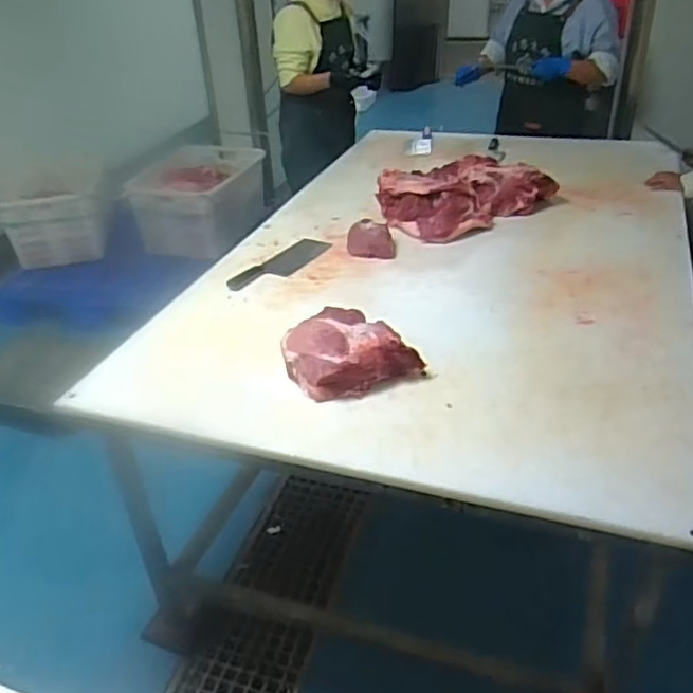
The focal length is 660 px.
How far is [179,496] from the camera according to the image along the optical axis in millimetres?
1543

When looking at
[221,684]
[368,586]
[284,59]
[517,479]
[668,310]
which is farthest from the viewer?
[284,59]

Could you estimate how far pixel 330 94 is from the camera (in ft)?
7.51

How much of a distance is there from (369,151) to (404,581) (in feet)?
4.53

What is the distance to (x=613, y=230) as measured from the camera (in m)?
1.65

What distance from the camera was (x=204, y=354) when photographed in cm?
132.2

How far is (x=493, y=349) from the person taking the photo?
1293 mm

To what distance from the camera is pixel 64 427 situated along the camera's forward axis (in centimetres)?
227.9

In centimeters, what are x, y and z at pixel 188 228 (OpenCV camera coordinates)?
(-68.0, -51.1, 286.2)

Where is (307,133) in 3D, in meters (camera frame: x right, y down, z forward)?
(-0.141, -0.766, 2.394)

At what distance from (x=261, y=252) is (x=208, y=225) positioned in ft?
3.95

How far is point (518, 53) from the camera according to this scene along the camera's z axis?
2152 mm

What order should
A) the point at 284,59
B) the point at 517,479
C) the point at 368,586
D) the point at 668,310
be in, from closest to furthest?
the point at 517,479, the point at 668,310, the point at 368,586, the point at 284,59

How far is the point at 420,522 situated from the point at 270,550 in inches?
16.51

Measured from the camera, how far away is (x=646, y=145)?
2071 millimetres

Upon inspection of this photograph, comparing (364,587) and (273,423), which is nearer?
(273,423)

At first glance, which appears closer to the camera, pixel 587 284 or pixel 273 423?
pixel 273 423

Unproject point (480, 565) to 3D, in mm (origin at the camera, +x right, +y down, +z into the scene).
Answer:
(328, 534, 1607)

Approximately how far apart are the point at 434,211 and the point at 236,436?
83.4 cm

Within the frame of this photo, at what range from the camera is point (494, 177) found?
5.706 feet

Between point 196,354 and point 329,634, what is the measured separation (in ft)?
2.64

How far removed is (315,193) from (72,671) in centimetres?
140.2

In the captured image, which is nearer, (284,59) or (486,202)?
(486,202)
